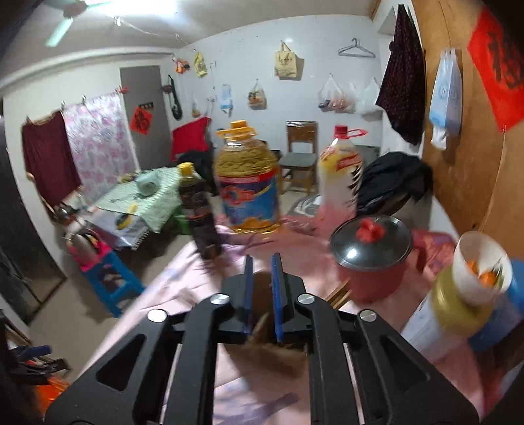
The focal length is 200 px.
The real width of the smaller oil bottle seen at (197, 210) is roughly 7.0 centimetres.
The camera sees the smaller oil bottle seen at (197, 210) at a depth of 47.0 centimetres.
